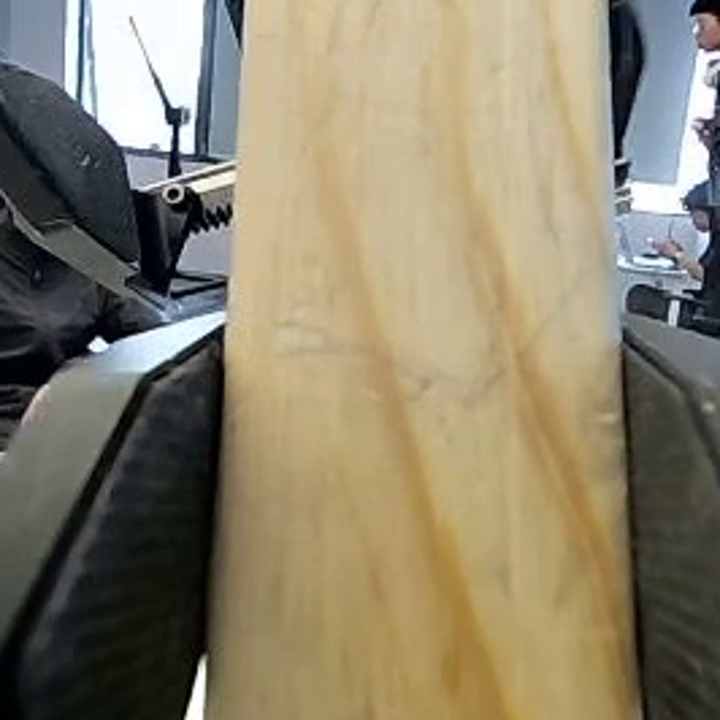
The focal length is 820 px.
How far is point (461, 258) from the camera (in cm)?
8.1
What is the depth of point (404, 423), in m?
0.078
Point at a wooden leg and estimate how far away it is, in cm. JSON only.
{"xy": [420, 680], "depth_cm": 7.4}
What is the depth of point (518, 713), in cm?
7.3
